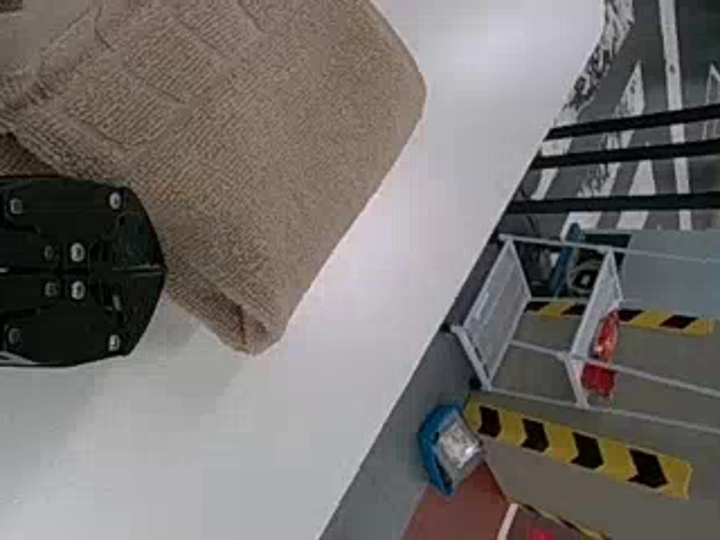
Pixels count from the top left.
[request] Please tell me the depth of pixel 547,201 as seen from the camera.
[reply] 213.6 cm
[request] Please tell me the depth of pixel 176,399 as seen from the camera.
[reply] 22.7 cm
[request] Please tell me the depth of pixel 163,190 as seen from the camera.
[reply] 18.3 cm
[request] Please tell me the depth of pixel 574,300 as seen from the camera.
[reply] 231.0 cm
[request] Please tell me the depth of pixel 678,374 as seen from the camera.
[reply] 187.6 cm
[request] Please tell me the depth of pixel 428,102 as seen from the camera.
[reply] 36.9 cm
